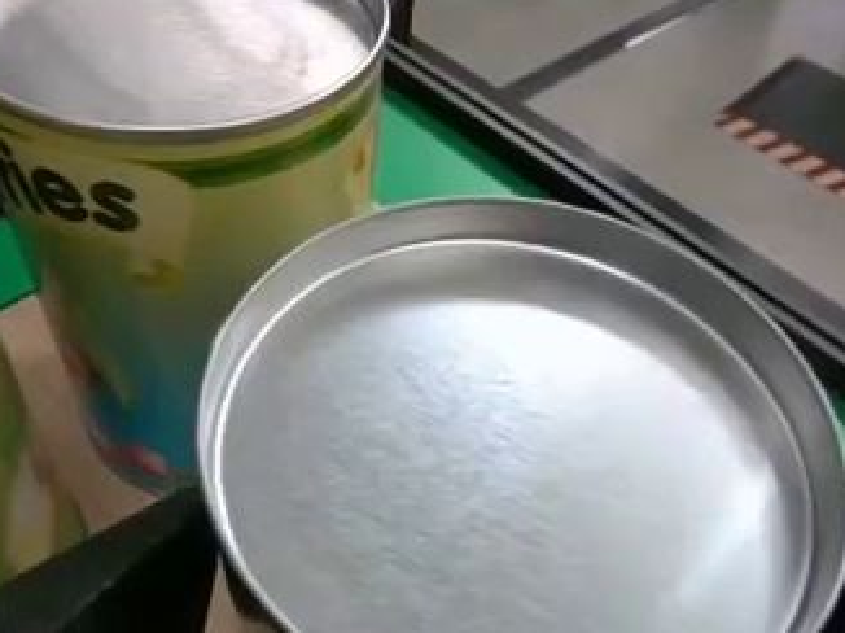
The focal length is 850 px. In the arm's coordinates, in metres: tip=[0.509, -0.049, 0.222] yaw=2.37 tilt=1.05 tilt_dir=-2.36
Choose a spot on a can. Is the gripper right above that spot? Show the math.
Can: at (509, 551)
Spot straight below the gripper: (512, 534)
Offset right in the picture ≈ -0.004 m
Offset up in the picture ≈ -0.013 m
Picture right, in the arm's axes = (cos(yaw), sin(yaw)) = (cos(2.37), sin(2.37)) = (-0.717, 0.697)
Picture up, in the arm's axes = (-sin(yaw), cos(yaw)) = (-0.697, -0.717)
Move = offset right · picture right + offset up · picture up = -0.004 · (-0.717, 0.697) + (-0.013) · (-0.697, -0.717) = (0.012, 0.007) m
Goal = tip + move = (0.509, -0.049) + (0.012, 0.007) = (0.521, -0.042) m
Distance to move = √(0.012² + 0.007²) = 0.014 m
Lined up (within 0.02 m)? 0.014 < 0.02, so yes
